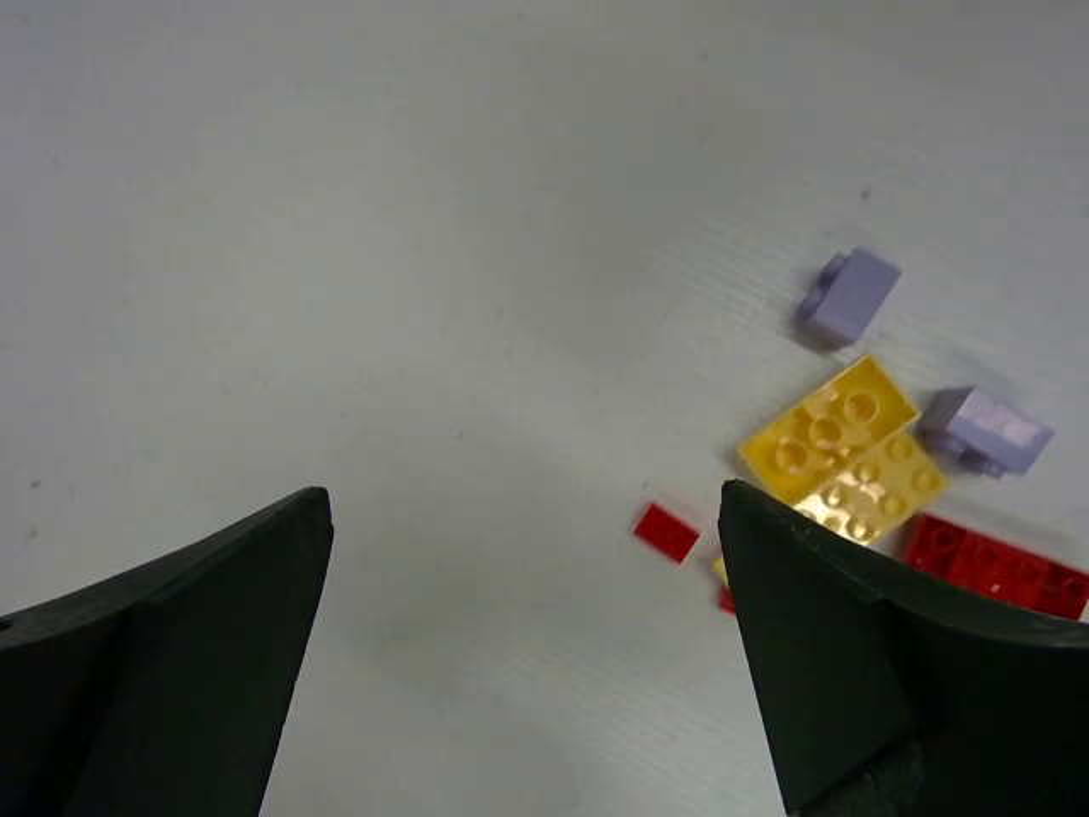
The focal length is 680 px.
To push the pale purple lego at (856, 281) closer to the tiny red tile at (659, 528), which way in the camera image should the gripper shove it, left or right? Left.
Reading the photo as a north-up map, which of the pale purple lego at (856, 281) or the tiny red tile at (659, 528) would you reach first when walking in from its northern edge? The pale purple lego.
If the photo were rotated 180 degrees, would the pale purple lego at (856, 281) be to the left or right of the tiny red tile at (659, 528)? Left.
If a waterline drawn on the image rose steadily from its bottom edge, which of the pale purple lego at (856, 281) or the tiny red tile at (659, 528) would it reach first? The tiny red tile.
